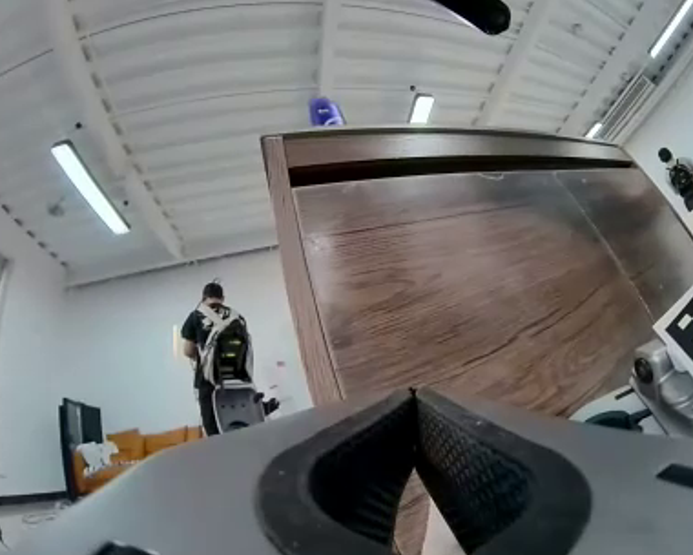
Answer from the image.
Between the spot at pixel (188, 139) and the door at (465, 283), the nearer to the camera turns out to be the door at (465, 283).
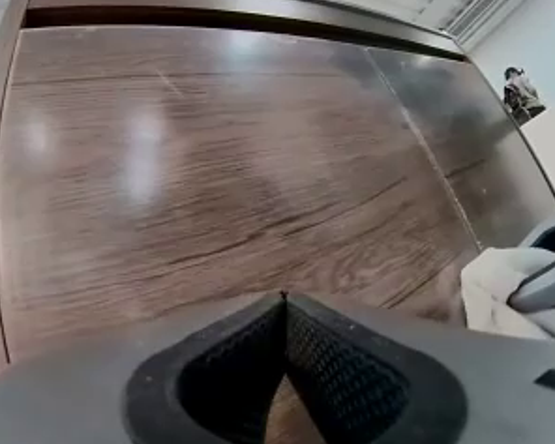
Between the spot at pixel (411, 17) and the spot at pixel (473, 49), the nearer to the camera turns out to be the spot at pixel (411, 17).
